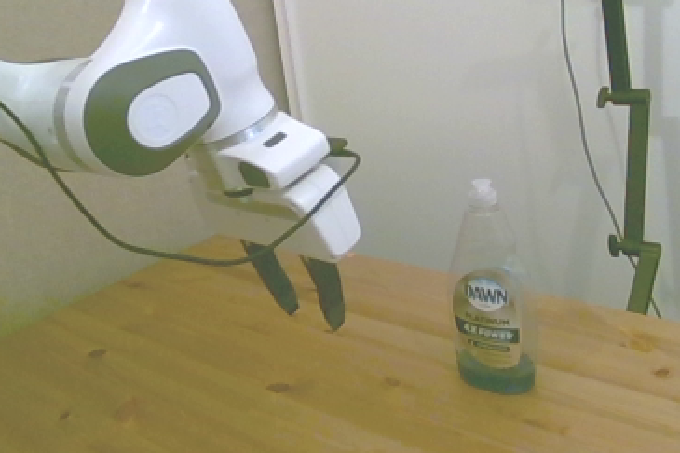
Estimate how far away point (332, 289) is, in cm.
66.9
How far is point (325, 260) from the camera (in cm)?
65.2
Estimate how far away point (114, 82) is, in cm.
51.8
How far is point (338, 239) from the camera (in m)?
0.603
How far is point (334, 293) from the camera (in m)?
0.672
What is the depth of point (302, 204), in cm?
58.4
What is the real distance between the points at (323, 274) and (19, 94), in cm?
29.6
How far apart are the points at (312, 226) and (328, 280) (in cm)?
9.1
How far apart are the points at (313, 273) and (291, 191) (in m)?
0.105
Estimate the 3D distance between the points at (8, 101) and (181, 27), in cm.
15.4
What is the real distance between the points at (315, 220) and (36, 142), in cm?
23.1
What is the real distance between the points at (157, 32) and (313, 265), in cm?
24.3
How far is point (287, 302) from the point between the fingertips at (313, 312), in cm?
3.6
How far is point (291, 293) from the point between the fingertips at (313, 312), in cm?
3.8
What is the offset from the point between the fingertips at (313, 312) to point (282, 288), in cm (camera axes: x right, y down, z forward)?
-3.3, -2.1, 1.7
